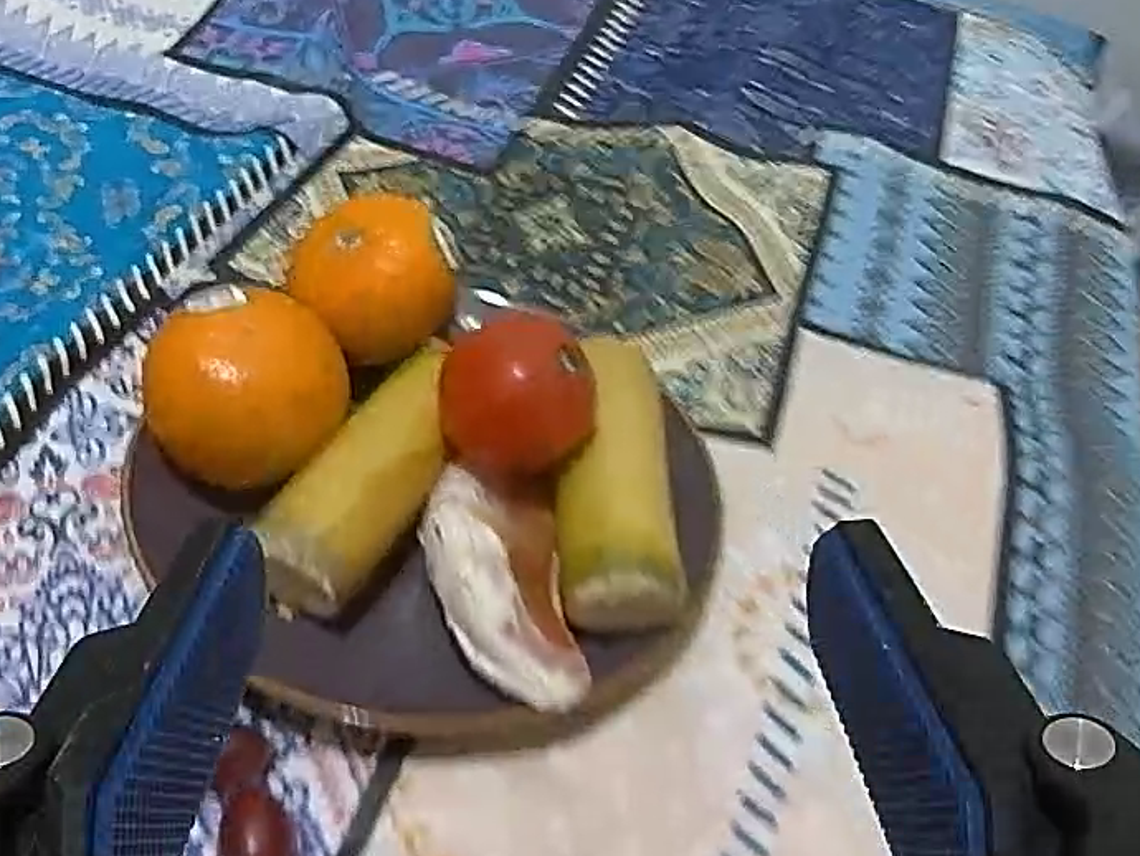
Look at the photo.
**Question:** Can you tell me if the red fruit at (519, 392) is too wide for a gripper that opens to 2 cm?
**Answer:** Yes.

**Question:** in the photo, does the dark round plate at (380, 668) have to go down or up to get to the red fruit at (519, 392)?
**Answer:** Up.

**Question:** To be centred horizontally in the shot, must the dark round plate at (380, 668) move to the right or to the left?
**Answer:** Right.

